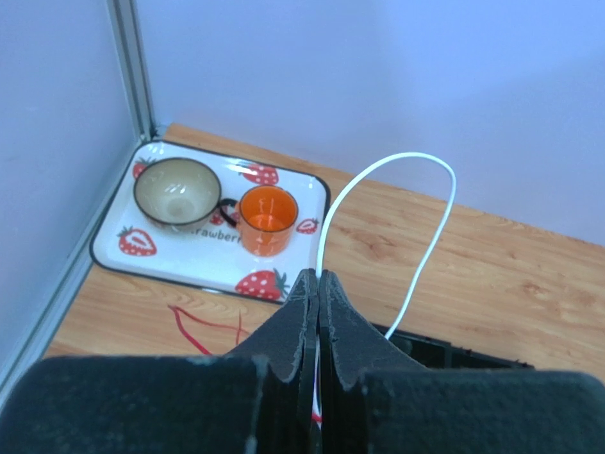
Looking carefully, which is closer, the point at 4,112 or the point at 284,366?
the point at 284,366

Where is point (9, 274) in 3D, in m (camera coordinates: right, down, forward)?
(-0.368, 0.060, 0.537)

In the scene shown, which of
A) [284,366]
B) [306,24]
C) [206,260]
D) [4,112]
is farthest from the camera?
[206,260]

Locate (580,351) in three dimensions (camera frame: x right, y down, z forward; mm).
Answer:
(489, 220, 702)

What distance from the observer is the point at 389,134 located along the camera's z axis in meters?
0.722

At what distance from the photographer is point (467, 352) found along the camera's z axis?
1.907 feet

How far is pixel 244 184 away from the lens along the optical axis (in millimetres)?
756

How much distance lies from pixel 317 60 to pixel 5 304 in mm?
540

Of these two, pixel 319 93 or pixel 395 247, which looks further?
pixel 395 247

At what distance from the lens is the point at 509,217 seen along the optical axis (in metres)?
0.834

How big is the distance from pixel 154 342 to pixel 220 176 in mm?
306

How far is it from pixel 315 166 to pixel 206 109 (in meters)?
0.227

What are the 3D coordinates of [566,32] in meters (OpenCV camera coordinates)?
(0.341, -0.252, 0.518)

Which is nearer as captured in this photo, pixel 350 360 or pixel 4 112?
pixel 350 360

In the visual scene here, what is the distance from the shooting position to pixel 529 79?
0.581m

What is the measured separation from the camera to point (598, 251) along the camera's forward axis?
834 mm

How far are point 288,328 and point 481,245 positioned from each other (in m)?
0.779

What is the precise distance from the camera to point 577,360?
0.694 meters

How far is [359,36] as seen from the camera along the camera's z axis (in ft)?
1.925

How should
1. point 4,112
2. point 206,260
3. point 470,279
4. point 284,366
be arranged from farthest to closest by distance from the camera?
point 470,279, point 206,260, point 4,112, point 284,366

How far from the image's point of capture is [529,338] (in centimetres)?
69.9

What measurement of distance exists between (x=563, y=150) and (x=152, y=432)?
0.789m

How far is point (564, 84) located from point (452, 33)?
0.602 ft
